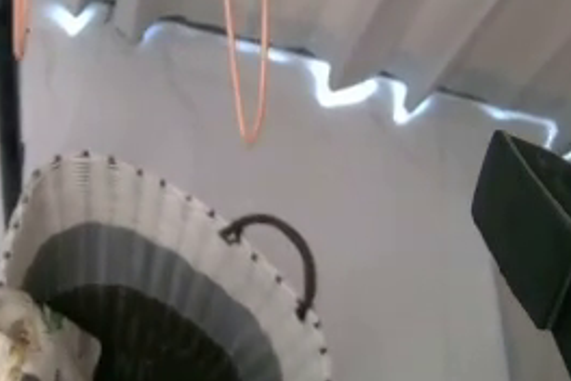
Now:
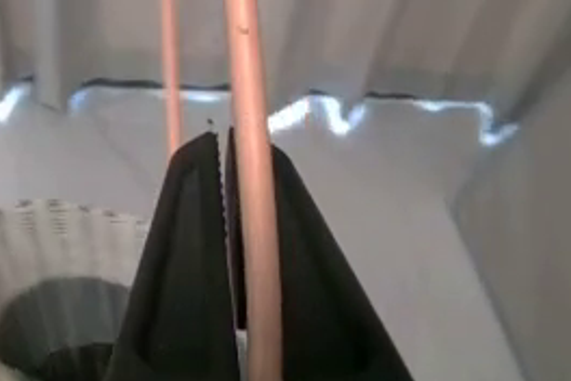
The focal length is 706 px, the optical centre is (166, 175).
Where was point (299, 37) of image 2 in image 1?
[385, 20]
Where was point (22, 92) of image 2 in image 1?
[98, 11]
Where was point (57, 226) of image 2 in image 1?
[110, 180]
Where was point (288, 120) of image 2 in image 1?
[354, 97]
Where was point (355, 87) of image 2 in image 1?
[428, 80]
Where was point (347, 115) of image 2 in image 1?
[411, 105]
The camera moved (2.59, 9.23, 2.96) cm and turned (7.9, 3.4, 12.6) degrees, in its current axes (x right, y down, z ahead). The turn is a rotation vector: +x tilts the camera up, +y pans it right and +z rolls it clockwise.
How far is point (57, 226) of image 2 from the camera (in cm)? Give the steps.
In image 1: (110, 180)
Lens distortion: small
Corrected for the turn = (110, 180) rotated by (-7.9, -3.4, -12.6) degrees = (80, 295)
Shift in y = 295 - 226 = 69 px
Pixels from centre = 295 - 175 = 120 px
Depth = (focal length * move down - pixels from centre * move ahead) / shift = (706 * 9.23 - 120 * 2.96) / 69 = (6516.38 - 355.2) / 69 = 6161.18 / 69 = 89.3 cm
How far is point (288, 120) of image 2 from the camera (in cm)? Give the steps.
In image 1: (354, 97)
Lens distortion: small
Corrected for the turn = (354, 97) rotated by (-7.9, -3.4, -12.6) degrees = (298, 161)
Shift in y = 161 - 120 = 41 px
Pixels from centre = 161 - 175 = -14 px
Depth = (focal length * move down - pixels from centre * move ahead) / shift = (706 * 9.23 - (-14) * 2.96) / 41 = (6516.38 - (-41.44)) / 41 = 6557.82 / 41 = 159.9 cm
